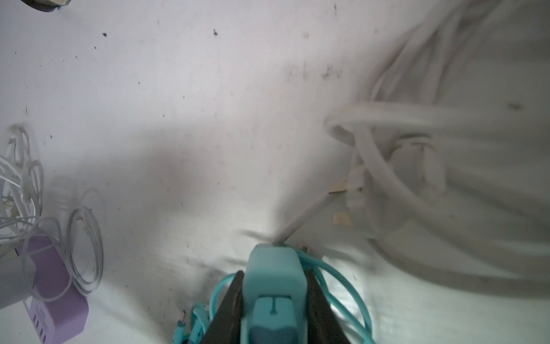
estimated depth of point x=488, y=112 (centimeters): 8.8
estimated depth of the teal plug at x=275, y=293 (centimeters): 7.5
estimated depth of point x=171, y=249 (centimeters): 18.0
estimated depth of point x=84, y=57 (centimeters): 23.6
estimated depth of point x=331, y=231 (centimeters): 12.0
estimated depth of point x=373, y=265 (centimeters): 11.1
